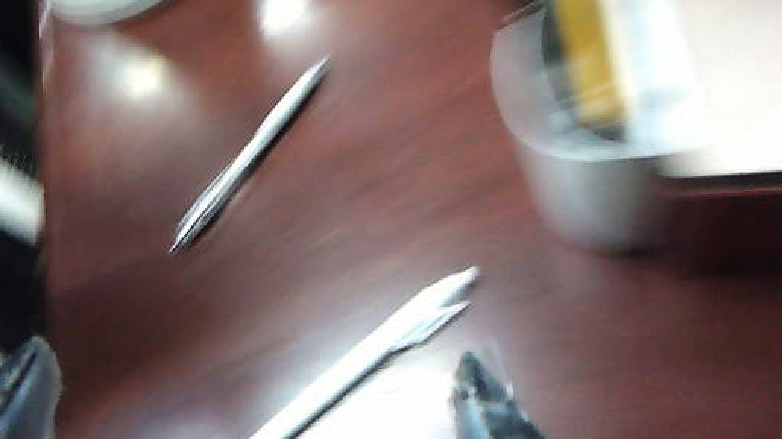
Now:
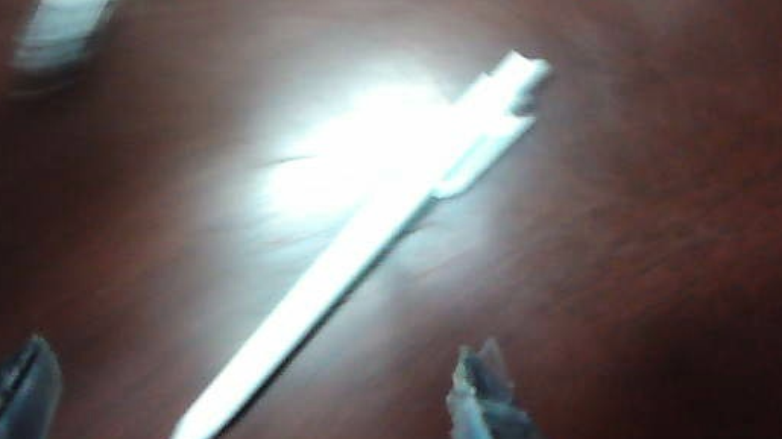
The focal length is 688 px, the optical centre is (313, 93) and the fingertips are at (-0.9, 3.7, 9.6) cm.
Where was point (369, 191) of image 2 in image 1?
[360, 339]
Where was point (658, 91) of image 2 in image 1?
[541, 300]
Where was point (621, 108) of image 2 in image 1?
[523, 305]
